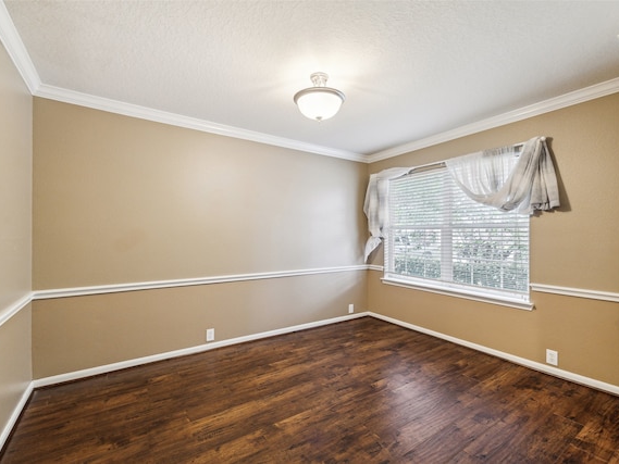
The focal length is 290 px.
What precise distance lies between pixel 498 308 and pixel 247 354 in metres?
2.76

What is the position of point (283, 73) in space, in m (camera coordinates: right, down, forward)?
(-0.20, -1.25, 2.33)

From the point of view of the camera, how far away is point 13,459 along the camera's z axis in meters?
1.79

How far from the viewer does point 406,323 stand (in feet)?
13.5

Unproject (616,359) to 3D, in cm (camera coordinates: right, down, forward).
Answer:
(248, 103, 231)

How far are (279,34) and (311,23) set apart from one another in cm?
23

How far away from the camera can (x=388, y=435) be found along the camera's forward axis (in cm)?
194

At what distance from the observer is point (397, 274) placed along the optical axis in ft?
14.4

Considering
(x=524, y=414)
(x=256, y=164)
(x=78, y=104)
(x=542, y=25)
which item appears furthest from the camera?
(x=256, y=164)

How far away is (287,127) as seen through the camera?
350 centimetres

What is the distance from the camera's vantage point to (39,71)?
7.70ft

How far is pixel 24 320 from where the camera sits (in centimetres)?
238

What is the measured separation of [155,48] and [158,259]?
1.94 metres

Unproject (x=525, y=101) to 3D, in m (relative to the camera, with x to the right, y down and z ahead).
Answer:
(2.05, -1.24, 2.73)

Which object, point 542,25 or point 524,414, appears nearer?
point 542,25

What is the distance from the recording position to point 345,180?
4.54m

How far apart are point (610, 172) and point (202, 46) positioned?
3308 mm

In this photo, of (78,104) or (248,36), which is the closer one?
(248,36)

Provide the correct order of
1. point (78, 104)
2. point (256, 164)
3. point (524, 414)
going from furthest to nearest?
point (256, 164) → point (78, 104) → point (524, 414)

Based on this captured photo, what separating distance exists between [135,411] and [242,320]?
57.6 inches

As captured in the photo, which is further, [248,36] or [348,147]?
[348,147]

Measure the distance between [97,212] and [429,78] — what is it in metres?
3.17

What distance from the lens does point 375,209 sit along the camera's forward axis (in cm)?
447
